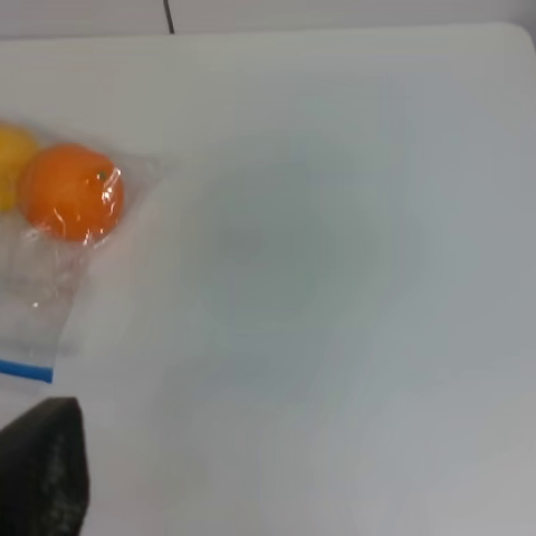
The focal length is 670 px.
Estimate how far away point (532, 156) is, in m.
0.59
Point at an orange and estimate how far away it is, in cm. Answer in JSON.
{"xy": [75, 190], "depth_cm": 50.2}
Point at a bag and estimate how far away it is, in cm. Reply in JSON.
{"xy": [16, 290], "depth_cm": 51.8}
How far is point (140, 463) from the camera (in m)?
0.45
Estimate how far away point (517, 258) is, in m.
0.53
